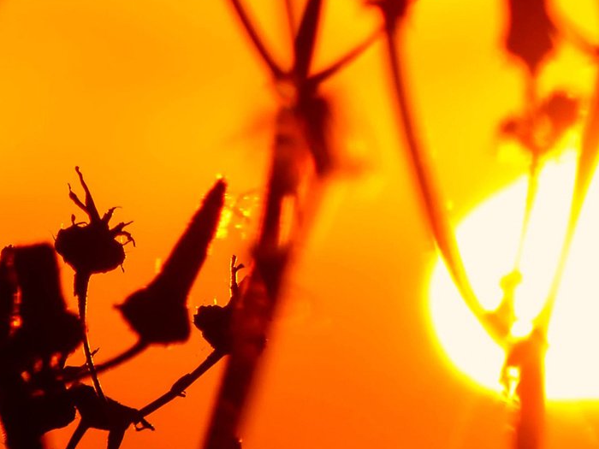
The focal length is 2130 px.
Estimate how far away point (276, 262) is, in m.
0.23
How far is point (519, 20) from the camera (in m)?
0.26
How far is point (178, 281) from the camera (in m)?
0.23
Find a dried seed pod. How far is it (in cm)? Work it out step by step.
Pixel: (175, 280)
Edge pixels: (144, 340), (224, 183)
Apparent span = sqrt((224 - 144)**2 + (340 - 183)**2) = 176 px
Physical span ~ 1.9 cm
Depth = focal length * physical span / apparent span = 2130 * 1.9 / 176 = 23.0 cm
